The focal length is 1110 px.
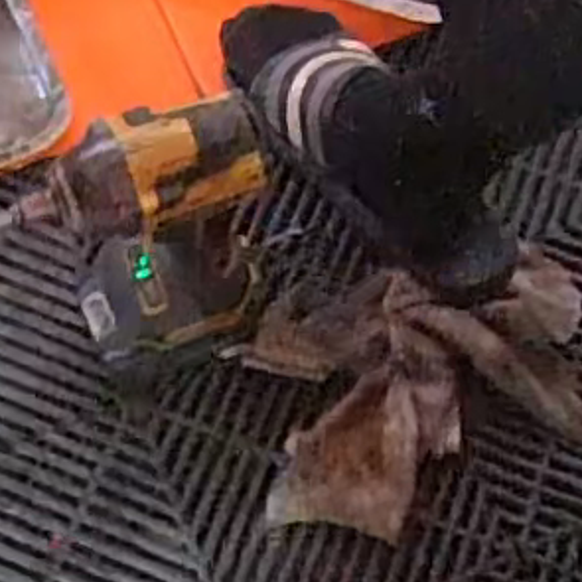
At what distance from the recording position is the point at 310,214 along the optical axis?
0.809m

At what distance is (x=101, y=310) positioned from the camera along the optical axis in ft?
2.382

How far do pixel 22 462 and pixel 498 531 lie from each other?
1.064 feet

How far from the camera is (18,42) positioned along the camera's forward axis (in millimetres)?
856

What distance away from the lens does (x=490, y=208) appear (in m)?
0.827

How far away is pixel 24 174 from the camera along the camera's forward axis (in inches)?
32.16

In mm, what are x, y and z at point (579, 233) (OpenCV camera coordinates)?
(218, -43, 836)

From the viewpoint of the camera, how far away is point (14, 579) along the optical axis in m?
0.716

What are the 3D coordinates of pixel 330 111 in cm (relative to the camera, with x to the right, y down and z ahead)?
(2.8, -12.9, 79.3)

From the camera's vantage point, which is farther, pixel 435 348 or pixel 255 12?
pixel 255 12

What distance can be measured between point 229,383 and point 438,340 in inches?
5.85

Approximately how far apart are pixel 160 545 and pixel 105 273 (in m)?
0.184

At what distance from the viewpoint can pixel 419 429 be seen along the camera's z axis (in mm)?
750

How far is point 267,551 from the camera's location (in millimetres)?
726

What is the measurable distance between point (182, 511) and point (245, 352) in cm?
11.8

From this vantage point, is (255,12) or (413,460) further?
(255,12)

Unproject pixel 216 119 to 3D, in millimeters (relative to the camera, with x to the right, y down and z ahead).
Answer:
(-38, -88, 567)

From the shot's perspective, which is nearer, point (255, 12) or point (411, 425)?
point (411, 425)

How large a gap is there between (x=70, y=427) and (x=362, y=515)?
20.9 centimetres

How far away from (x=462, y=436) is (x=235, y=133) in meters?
0.303

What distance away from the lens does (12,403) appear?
0.762 m
